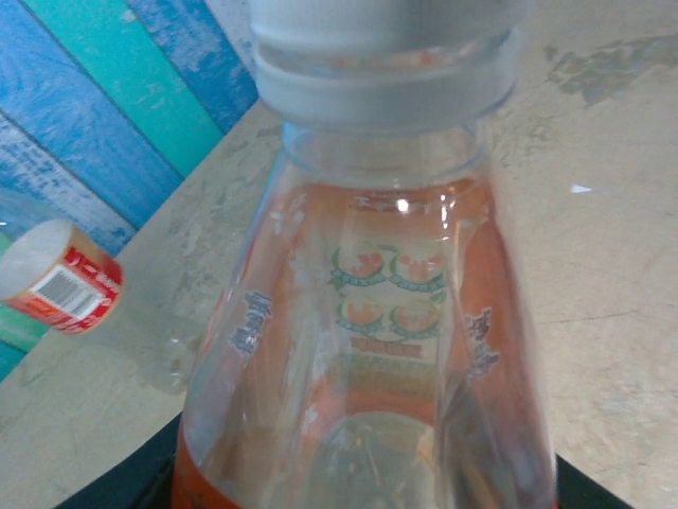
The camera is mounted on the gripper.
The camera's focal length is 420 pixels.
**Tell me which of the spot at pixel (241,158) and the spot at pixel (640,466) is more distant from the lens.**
the spot at pixel (241,158)

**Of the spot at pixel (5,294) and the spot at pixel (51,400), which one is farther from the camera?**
the spot at pixel (51,400)

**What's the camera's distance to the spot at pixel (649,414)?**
21.8 cm

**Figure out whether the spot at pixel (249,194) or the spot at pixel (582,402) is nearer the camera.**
the spot at pixel (582,402)

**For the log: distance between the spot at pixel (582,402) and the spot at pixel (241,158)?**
46.2 cm

